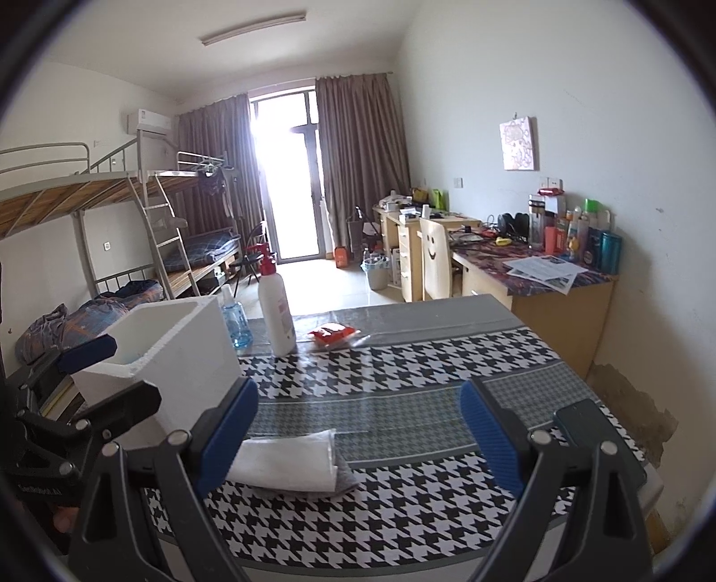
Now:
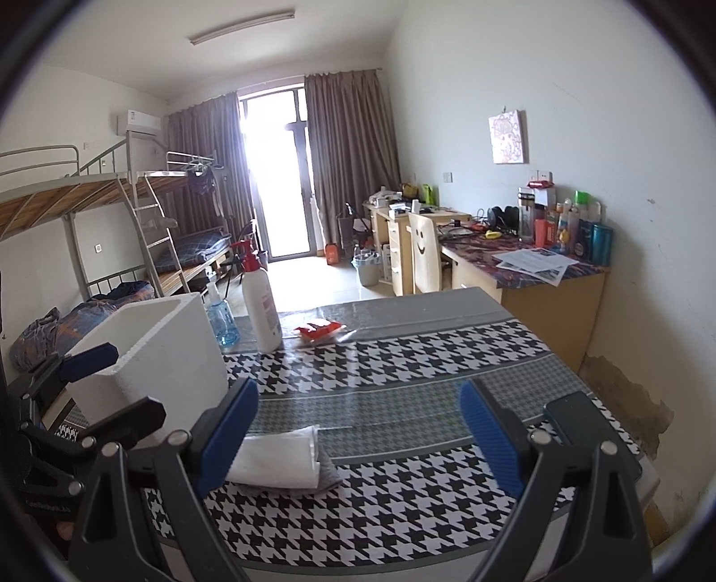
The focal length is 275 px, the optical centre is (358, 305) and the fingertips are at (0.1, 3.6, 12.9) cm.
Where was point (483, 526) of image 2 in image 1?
[495, 528]
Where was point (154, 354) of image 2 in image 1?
[171, 357]
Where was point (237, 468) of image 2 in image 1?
[253, 471]
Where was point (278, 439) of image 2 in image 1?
[294, 443]
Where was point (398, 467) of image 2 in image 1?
[412, 471]
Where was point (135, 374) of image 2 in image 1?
[151, 376]
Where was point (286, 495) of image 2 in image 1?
[302, 498]
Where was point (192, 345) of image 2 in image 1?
[209, 349]
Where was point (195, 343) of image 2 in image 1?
[212, 346]
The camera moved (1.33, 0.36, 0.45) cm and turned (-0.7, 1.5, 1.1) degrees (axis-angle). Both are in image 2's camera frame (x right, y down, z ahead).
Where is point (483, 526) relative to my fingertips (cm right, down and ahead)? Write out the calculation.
Same point in image 1: (495, 528)
Lens distortion: too large to triangulate
Estimated depth ≈ 16.6 cm
Right of the camera ≈ 11.1 cm
Down from the camera ≈ 19.8 cm
Offset = (right, down, depth) − fingertips = (11.1, 19.8, 16.6) − (0.1, 3.6, 12.9) = (11.0, 16.2, 3.7) cm
If I closed now, would that point be between the fingertips? no
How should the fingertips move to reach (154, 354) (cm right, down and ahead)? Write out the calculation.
Same point in image 1: (171, 357)
Lens distortion: too large to triangulate
Estimated depth ≈ 21.4 cm
Right of the camera ≈ -20.3 cm
Down from the camera ≈ 4.9 cm
Offset = (right, down, depth) − fingertips = (-20.3, 4.9, 21.4) − (0.1, 3.6, 12.9) = (-20.4, 1.3, 8.5) cm
If I closed now, would that point be between the fingertips? no
